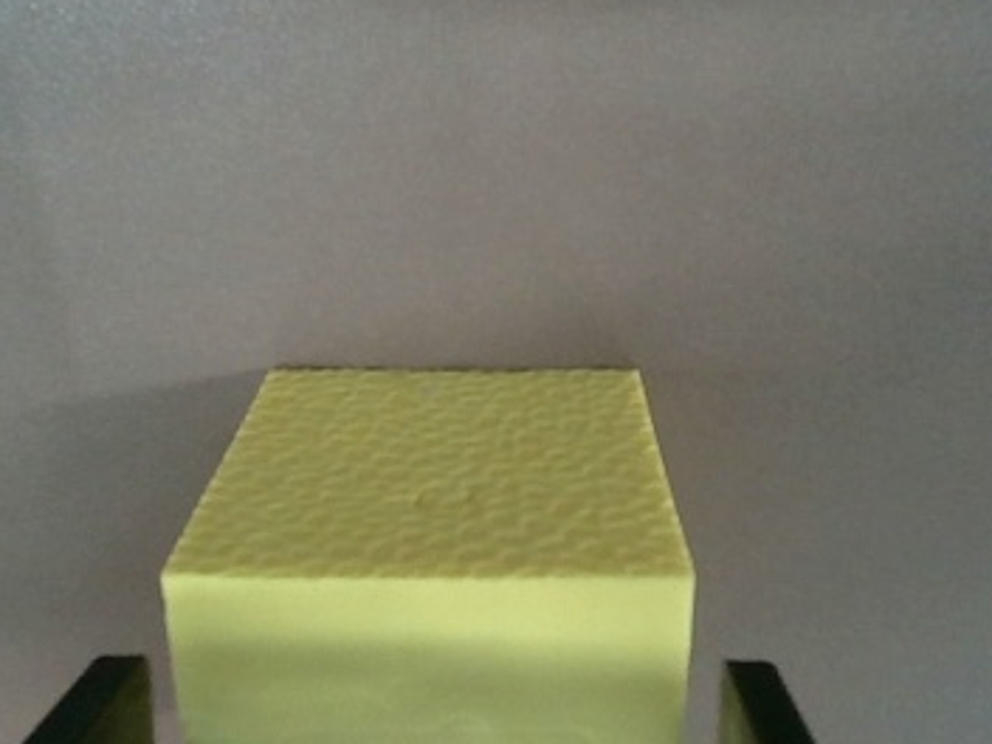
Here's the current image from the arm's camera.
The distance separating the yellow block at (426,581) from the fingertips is five centimetres.
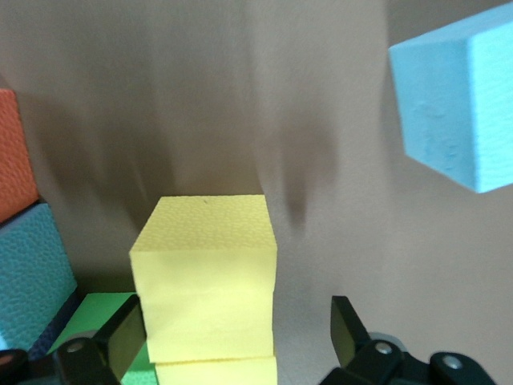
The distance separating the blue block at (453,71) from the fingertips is fourteen centimetres.
